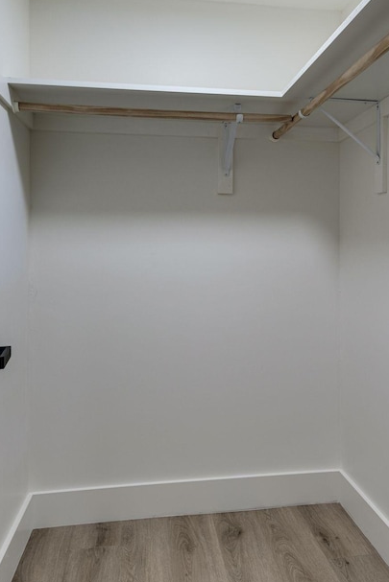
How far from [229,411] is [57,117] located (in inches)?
61.8

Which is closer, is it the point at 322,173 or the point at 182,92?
the point at 182,92

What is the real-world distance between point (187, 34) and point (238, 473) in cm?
209

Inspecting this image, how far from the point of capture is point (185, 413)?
2.33 metres

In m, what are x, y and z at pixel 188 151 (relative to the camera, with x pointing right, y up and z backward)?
(-0.03, 0.66, -2.21)

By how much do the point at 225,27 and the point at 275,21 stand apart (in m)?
0.25

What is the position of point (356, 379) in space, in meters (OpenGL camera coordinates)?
(0.75, -0.40, -2.20)

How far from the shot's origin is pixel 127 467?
231 centimetres

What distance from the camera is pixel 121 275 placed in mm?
2240

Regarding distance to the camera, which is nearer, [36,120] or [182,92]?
[182,92]

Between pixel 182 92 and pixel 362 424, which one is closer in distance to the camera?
pixel 182 92

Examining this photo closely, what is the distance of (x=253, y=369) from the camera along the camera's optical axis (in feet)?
7.67

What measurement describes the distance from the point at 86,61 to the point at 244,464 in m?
2.02

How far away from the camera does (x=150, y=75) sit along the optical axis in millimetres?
2156

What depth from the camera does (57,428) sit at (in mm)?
2272

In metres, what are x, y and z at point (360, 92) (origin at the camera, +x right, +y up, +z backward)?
(0.63, 0.75, -1.72)

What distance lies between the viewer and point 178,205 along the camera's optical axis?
2233 millimetres

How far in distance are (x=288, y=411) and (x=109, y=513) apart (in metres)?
0.94

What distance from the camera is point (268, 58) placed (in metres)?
2.20

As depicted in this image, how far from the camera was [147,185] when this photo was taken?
87.1 inches

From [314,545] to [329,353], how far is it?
0.82 metres
